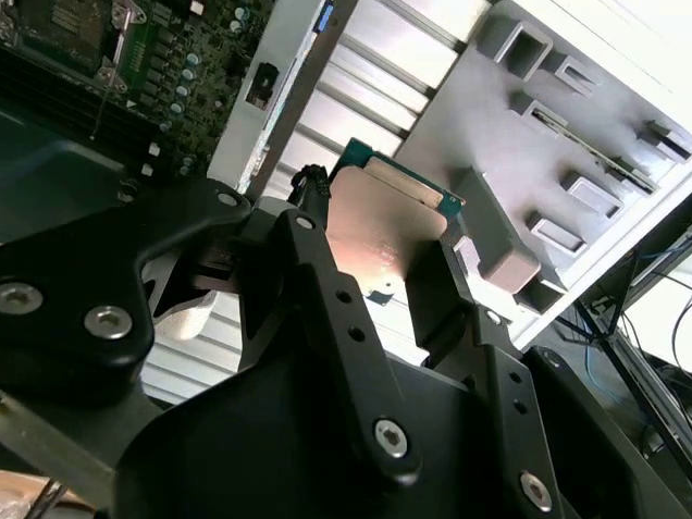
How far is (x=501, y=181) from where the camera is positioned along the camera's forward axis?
38.5cm

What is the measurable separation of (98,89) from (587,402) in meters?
0.381

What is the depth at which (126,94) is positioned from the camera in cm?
33.5

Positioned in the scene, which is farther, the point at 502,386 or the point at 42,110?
the point at 42,110

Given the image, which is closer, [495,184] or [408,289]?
[408,289]

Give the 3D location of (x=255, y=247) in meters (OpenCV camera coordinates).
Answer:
(-0.022, -0.003, 0.106)

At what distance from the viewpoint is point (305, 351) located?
0.081m

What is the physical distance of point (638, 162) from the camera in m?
0.372

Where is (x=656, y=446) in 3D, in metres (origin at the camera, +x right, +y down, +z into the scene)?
(1.406, 0.847, 1.939)

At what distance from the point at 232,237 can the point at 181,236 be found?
0.051 ft

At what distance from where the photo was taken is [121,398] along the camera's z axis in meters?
0.066

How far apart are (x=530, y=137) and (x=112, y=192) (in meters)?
0.347

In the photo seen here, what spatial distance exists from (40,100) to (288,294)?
360 millimetres

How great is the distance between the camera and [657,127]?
34.6 cm

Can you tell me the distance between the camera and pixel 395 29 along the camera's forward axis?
0.326 metres

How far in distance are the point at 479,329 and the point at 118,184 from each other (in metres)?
0.337

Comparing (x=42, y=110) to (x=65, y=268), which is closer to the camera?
(x=65, y=268)

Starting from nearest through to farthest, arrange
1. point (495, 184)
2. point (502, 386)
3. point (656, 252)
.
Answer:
point (502, 386) < point (495, 184) < point (656, 252)

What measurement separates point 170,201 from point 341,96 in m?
0.286

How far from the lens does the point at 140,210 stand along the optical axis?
90 millimetres

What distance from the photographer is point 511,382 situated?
9.4cm

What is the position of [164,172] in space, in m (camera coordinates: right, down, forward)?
(-0.155, -0.075, 0.367)

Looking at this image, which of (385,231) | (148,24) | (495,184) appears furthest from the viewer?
(495,184)
